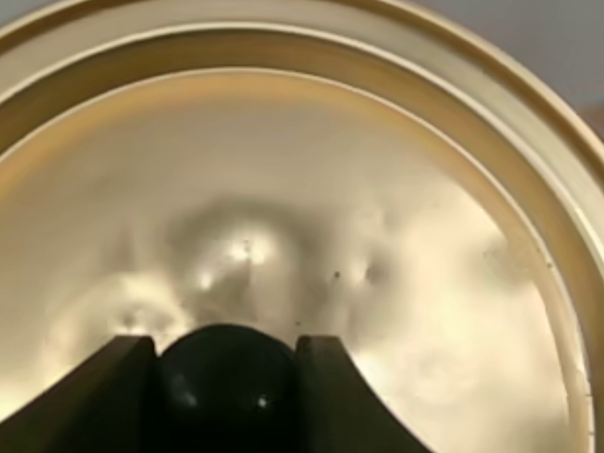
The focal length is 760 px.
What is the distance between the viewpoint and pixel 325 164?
15.4 centimetres

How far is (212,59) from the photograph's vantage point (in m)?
0.155

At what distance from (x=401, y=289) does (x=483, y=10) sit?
0.794 feet

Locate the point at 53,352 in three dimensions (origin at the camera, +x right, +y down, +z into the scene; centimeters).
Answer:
(-4.6, 2.3, 14.3)

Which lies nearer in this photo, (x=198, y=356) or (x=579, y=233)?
(x=198, y=356)

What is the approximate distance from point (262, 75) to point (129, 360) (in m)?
0.069

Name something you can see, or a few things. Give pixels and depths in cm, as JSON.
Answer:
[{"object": "single black knob", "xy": [229, 411], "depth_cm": 11.5}]

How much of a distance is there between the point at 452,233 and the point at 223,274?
4.6cm

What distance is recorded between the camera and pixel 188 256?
0.485 ft

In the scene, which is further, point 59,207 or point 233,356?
point 59,207

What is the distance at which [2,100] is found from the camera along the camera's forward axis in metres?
0.145

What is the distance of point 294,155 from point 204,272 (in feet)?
0.097

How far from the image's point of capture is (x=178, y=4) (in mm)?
150

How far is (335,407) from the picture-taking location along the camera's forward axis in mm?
94

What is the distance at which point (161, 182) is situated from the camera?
0.151 m

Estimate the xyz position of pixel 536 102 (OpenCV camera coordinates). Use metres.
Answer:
(0.046, -0.025, 0.149)

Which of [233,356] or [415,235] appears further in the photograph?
[415,235]

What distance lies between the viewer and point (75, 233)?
148 mm
